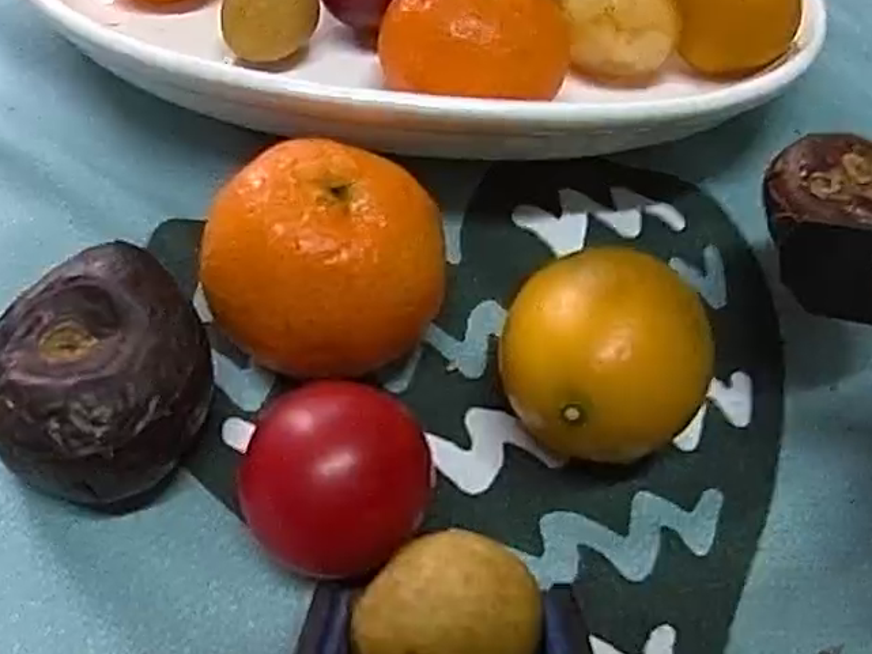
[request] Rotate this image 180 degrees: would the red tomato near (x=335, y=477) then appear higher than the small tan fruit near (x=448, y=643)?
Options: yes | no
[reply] no
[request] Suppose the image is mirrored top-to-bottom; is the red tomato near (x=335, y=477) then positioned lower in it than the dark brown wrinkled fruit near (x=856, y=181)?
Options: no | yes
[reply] no
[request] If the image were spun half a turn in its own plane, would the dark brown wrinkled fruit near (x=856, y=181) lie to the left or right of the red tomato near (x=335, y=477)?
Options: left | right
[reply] left
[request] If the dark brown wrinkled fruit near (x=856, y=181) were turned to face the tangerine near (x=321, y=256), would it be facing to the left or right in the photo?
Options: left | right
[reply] left
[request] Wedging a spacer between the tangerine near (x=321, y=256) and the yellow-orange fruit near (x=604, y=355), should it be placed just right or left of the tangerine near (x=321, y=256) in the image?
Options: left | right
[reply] right
